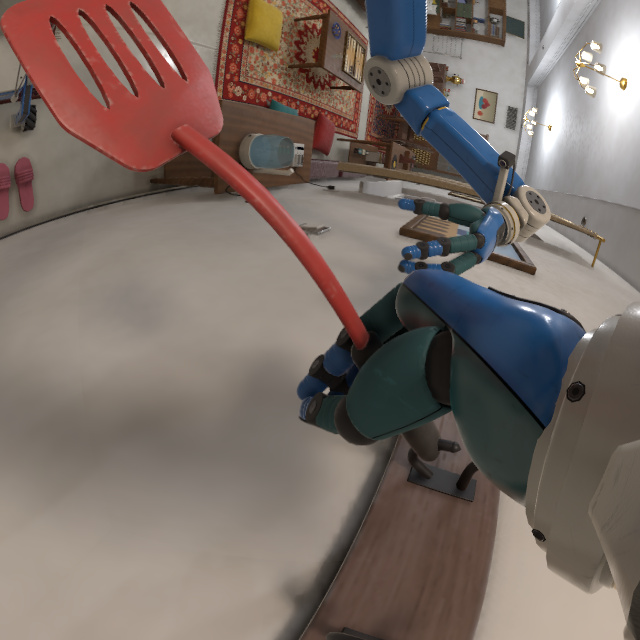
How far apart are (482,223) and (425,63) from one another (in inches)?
13.00

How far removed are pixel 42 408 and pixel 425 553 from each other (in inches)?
14.72

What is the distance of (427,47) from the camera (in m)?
5.326

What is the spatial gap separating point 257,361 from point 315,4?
3.601 meters

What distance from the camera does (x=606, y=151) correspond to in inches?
67.35

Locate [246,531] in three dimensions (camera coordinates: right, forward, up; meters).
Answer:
(-0.051, 0.175, -0.147)

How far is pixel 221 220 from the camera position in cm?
92.6

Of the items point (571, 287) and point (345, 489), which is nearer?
point (345, 489)

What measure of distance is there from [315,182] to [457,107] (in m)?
6.428

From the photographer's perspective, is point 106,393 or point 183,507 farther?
point 106,393

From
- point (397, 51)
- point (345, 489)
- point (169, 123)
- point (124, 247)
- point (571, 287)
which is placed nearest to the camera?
point (169, 123)

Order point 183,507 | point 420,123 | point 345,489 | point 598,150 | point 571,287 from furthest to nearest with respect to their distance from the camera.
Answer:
point 598,150 → point 571,287 → point 420,123 → point 345,489 → point 183,507

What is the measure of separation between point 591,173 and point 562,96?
2.283 m

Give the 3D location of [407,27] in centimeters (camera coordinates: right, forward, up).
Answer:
(13.1, 29.8, 43.7)

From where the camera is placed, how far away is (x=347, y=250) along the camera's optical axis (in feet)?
2.428

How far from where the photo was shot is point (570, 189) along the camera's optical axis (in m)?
2.711

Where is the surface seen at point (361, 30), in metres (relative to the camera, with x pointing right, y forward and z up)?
(0.571, 2.873, 3.983)

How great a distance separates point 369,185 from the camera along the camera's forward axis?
80.77 inches

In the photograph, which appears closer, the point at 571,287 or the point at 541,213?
the point at 541,213

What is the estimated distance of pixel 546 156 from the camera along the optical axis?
383.0 centimetres

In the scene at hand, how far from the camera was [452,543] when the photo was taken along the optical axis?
157 mm

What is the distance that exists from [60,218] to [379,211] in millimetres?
1515

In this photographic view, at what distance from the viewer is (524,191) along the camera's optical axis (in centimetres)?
35.6
